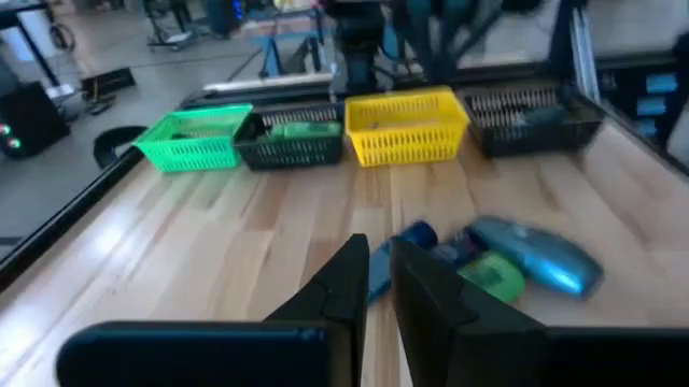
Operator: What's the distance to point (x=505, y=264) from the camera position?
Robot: Depth: 28.4 cm.
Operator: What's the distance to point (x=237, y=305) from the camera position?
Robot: Depth: 31.2 cm.
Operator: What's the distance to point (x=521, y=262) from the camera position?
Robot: Depth: 27.9 cm.
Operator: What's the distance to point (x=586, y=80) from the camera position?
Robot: Depth: 56.3 cm.
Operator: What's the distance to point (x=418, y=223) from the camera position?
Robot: Depth: 33.0 cm.
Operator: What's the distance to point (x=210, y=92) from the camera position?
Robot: Depth: 76.3 cm.
